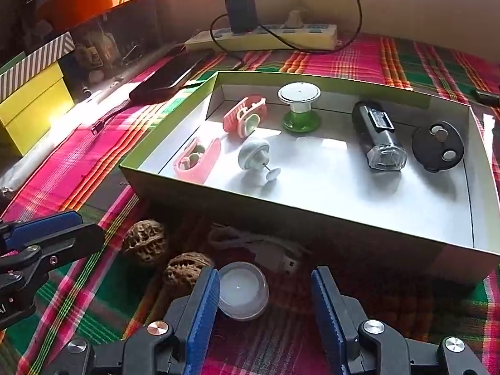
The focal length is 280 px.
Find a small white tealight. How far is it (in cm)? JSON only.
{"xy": [243, 294], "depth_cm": 12.7}
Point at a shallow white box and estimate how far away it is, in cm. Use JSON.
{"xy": [309, 226], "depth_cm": 13.7}
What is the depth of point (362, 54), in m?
0.345
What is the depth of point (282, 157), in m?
0.209
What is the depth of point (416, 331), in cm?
11.5
